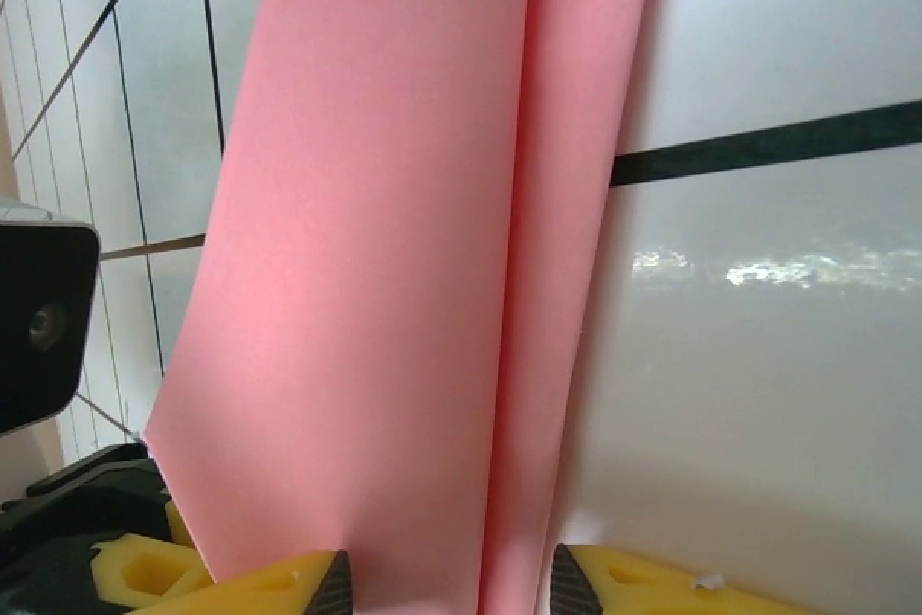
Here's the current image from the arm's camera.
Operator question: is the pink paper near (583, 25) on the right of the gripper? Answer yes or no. Yes
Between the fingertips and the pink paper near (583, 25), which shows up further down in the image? The fingertips
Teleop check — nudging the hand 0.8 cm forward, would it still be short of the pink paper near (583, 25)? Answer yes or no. Yes
